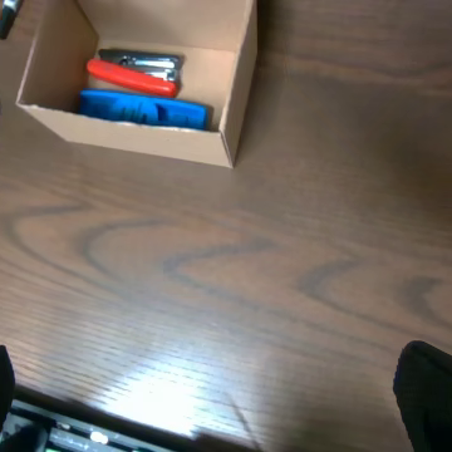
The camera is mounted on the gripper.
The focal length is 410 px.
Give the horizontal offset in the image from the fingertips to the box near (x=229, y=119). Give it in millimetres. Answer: Should be 23 millimetres right.
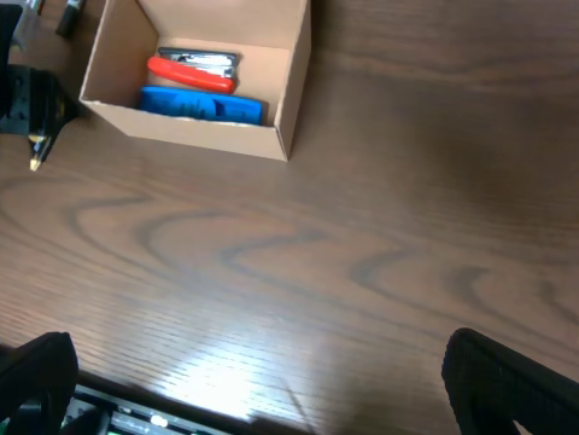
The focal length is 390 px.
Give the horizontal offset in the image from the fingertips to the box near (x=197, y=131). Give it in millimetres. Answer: Should be 58 millimetres left.
